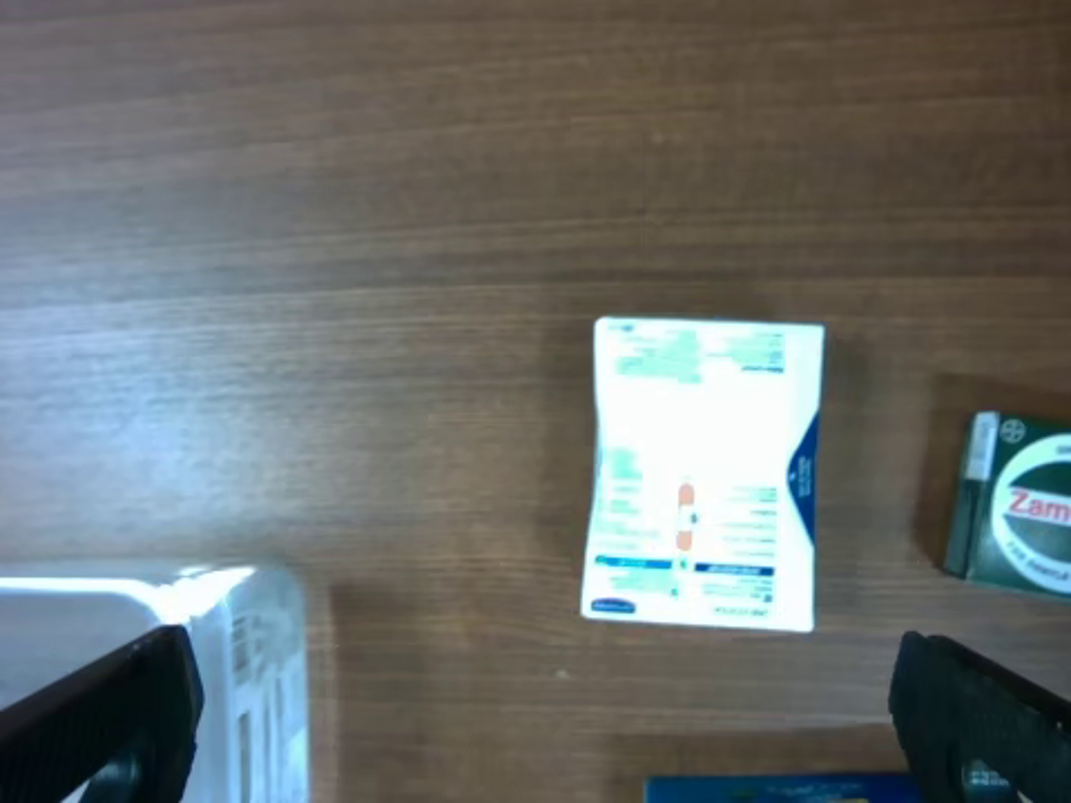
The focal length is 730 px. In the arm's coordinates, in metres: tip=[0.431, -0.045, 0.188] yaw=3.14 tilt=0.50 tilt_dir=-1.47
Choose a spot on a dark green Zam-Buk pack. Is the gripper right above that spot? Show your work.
Dark green Zam-Buk pack: pixel (1065, 487)
Spot straight below the gripper: (591, 531)
Error right in the image: about 0.168 m
Error up in the image: about 0.016 m
Image right, in the arm's axes = (cos(yaw), sin(yaw)) = (cos(3.14), sin(3.14)) = (-1.000, 0.002)
Image up, in the arm's axes = (-sin(yaw), cos(yaw)) = (-0.002, -1.000)
Move = error right * image right + error up * image up = 0.168 * (-1.000, 0.002) + 0.016 * (-0.002, -1.000) = (-0.168, -0.016) m
Target = tip + move = (0.431, -0.045) + (-0.168, -0.016) = (0.263, -0.061) m
Length of the move = sqrt((-0.168)^2 + (-0.016)^2) = 0.169 m
Lined up (within 0.02 m)? 0.169 >= 0.02, so no
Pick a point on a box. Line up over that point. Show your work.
Box: pixel (708, 382)
Spot straight below the gripper: (591, 531)
Error right in the image: about 0.041 m
Error up in the image: about 0.053 m
Image right, in the arm's axes = (cos(yaw), sin(yaw)) = (cos(3.14), sin(3.14)) = (-1.000, 0.002)
Image up, in the arm's axes = (-sin(yaw), cos(yaw)) = (-0.002, -1.000)
Move = error right * image right + error up * image up = 0.041 * (-1.000, 0.002) + 0.053 * (-0.002, -1.000) = (-0.041, -0.053) m
Target = tip + move = (0.431, -0.045) + (-0.041, -0.053) = (0.390, -0.098) m
Length of the move = sqrt((-0.041)^2 + (-0.053)^2) = 0.067 m
Already lined up (within 0.02 m)? 0.067 >= 0.02, so no
